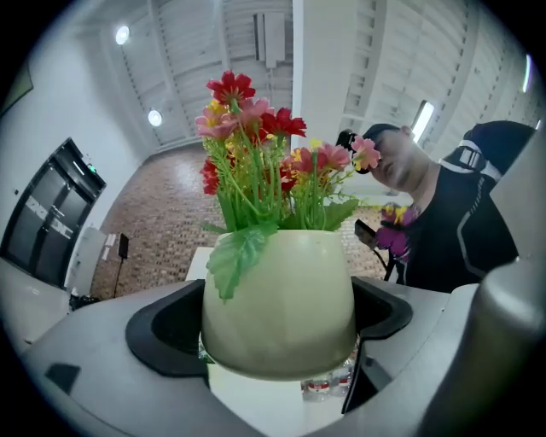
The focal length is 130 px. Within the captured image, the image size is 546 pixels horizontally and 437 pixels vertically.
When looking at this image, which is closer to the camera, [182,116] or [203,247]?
[203,247]

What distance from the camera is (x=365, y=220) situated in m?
1.90

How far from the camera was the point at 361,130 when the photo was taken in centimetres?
135.6

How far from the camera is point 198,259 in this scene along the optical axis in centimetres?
152.0

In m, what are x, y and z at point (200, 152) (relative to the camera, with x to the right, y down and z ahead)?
(-2.254, -1.914, 3.240)

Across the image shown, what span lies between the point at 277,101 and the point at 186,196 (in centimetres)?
383.1

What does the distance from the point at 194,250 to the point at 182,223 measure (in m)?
0.63

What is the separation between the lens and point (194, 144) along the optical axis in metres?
3.61

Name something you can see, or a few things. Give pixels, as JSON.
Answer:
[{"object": "pale green flower pot", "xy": [280, 303]}]

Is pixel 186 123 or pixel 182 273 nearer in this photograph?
pixel 182 273

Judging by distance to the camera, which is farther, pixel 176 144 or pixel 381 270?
pixel 176 144

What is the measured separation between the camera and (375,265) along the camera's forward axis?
150.4cm

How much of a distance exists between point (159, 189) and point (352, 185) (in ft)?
13.69

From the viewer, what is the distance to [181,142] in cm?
368.2

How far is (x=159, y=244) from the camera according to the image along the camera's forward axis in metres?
1.70

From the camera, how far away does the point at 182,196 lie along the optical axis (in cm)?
226.4

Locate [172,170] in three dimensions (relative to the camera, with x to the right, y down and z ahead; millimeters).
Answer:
(-2808, -1274, 2825)

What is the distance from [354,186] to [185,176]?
363.4 centimetres
